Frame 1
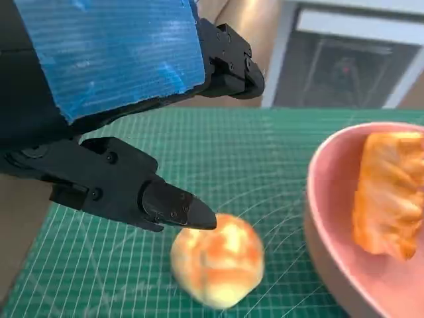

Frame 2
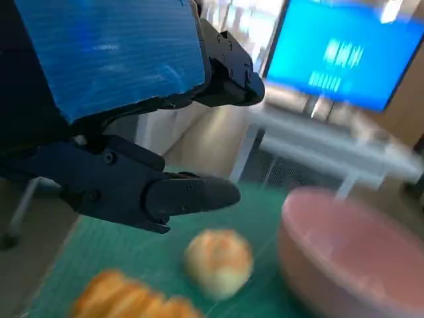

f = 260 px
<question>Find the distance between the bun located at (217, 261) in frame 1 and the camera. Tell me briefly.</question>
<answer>202 mm, roughly.</answer>
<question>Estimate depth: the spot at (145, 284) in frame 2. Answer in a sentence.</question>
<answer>I'd estimate 275 mm.</answer>
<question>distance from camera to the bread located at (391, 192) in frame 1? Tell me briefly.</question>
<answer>Roughly 216 mm.</answer>
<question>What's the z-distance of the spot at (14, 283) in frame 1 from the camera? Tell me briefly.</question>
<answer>226 mm or so.</answer>
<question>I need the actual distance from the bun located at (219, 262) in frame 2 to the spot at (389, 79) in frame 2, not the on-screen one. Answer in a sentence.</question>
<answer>I'd say 1045 mm.</answer>
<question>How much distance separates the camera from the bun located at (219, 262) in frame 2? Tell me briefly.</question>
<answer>286 mm from the camera.</answer>
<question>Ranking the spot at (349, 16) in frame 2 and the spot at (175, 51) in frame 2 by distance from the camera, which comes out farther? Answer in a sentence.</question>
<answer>The spot at (349, 16) in frame 2 is further away.</answer>
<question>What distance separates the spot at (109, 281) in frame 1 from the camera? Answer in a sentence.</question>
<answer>The camera is 231 mm from the spot at (109, 281) in frame 1.</answer>
